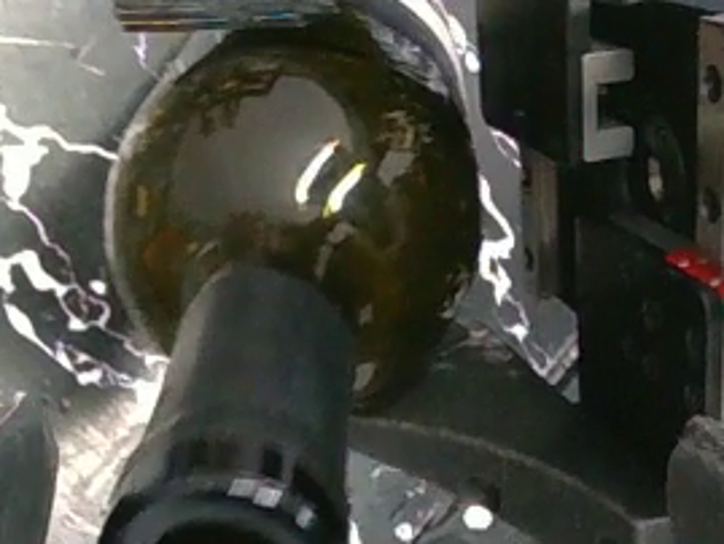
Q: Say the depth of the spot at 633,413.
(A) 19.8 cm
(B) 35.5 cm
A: (A) 19.8 cm
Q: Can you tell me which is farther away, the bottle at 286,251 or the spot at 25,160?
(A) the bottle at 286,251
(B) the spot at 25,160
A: (B) the spot at 25,160
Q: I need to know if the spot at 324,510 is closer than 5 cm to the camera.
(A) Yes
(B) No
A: (B) No
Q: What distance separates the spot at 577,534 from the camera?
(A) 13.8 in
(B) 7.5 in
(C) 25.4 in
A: (B) 7.5 in
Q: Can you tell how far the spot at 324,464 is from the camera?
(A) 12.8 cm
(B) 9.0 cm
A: (A) 12.8 cm
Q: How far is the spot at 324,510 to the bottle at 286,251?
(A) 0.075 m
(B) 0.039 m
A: (A) 0.075 m
